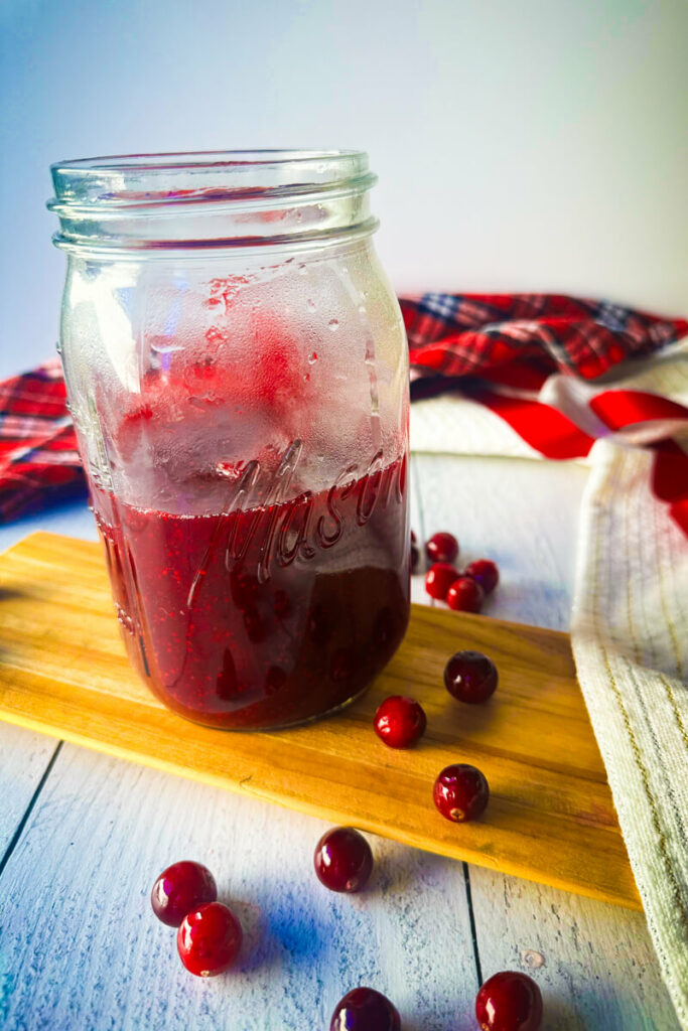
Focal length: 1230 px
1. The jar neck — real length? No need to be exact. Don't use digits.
three inches
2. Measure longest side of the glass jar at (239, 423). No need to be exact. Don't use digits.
six inches
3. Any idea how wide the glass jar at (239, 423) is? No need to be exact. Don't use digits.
four inches
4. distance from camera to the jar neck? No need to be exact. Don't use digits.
twelve inches
